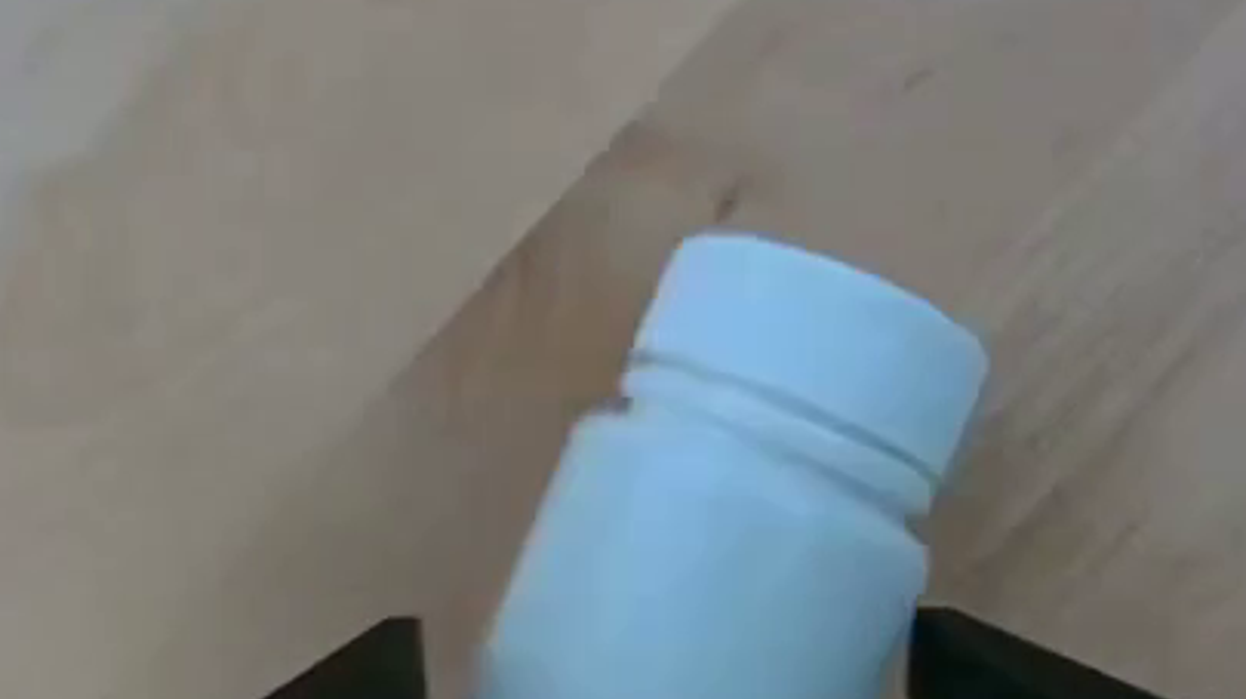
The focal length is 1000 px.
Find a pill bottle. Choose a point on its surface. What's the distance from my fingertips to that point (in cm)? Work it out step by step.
Where the fingertips would meet: at (660, 643), depth ≈ 11.0 cm
Pill bottle: at (721, 629), depth ≈ 9.1 cm
Forward = object depth - fingertip depth = 9.1 - 11.0 = -1.9 cm
Right of the fingertips ≈ 0.4 cm
Down from the fingertips ≈ -0.4 cm
Straight-line distance = √(forward² + right² + down²) = √((-1.9)² + 0.4² + (-0.4)²) = 2.0 cm
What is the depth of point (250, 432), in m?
0.12
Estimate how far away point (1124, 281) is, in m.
0.13
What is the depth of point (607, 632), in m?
0.09
